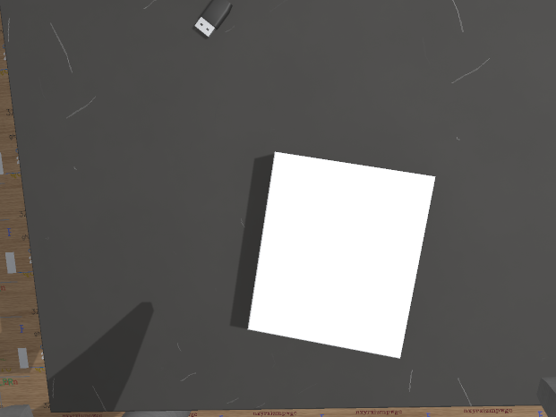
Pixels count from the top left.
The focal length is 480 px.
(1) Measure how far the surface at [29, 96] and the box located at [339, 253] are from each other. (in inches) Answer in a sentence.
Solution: I'd say 11.5 inches.
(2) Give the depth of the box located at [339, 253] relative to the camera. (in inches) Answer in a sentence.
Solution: The depth is 14.0 inches.
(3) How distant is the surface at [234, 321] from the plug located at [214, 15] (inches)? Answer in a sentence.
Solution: They're about 9.8 inches apart.
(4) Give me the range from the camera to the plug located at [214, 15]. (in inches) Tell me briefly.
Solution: 14.6 inches.
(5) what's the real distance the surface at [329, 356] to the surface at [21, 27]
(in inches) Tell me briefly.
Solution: Approximately 14.8 inches.
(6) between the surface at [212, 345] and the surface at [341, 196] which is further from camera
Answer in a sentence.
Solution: The surface at [212, 345] lies farther out.
